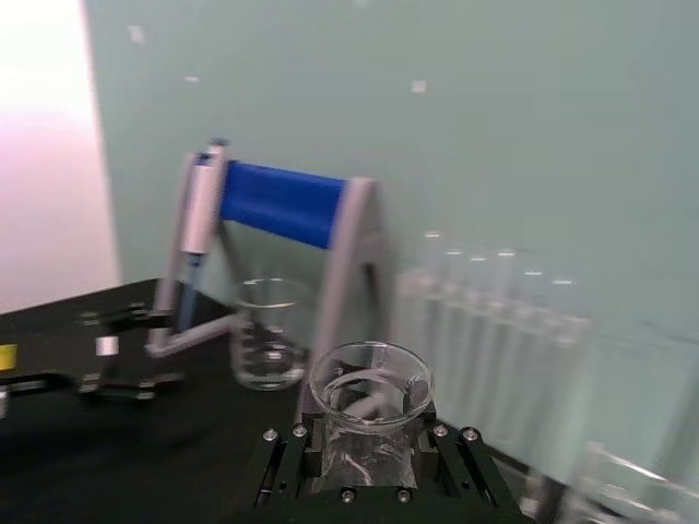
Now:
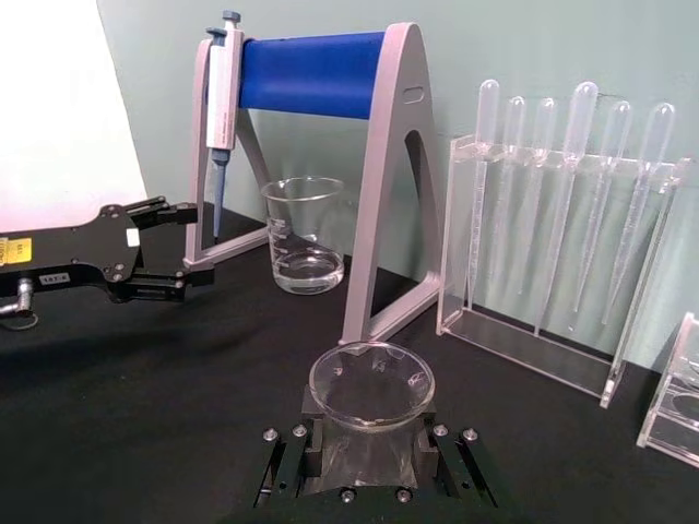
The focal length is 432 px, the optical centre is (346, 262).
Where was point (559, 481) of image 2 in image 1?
out of view
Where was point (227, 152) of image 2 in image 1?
[203, 255]
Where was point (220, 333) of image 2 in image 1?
[179, 429]
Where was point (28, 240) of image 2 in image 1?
[12, 347]
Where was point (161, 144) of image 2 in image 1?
[139, 219]
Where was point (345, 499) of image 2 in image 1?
on the gripper
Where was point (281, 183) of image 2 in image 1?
[250, 282]
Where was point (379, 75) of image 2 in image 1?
[342, 219]
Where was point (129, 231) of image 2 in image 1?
[106, 339]
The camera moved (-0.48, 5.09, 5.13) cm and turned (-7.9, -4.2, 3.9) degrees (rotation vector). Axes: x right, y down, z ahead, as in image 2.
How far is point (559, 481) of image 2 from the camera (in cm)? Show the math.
Same point in image 1: out of view, so can't triangulate
Depth ≈ 27.7 cm
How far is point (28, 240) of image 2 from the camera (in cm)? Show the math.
Same point in image 1: (12, 347)
Lens distortion: small
Corrected for the turn = (12, 347) rotated by (7.9, 4.2, -3.9) degrees = (70, 304)
Parallax in y = 304 - 240 = 64 px
Pixels from centre = 304 - 262 = 42 px
Depth = (focal length × move down - pixels from centre × move ahead) / parallax = (432 × 5.09 - 42 × 5.13) / 64 = (2198.88 - 215.46) / 64 = 1983.42 / 64 = 31.0 cm
